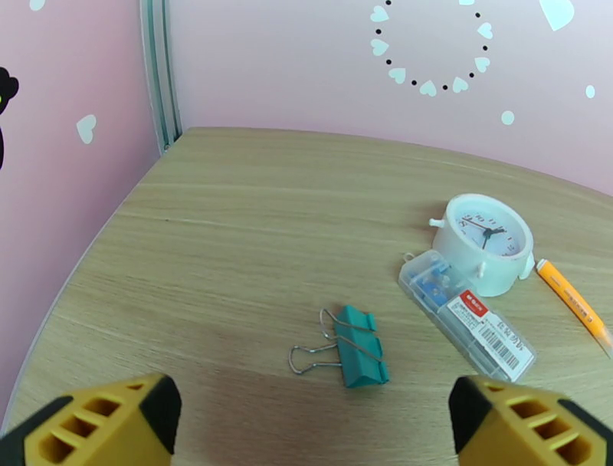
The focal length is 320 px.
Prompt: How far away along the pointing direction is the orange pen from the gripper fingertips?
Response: 13.8 centimetres

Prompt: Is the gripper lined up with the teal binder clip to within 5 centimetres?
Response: no

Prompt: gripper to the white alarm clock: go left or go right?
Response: right

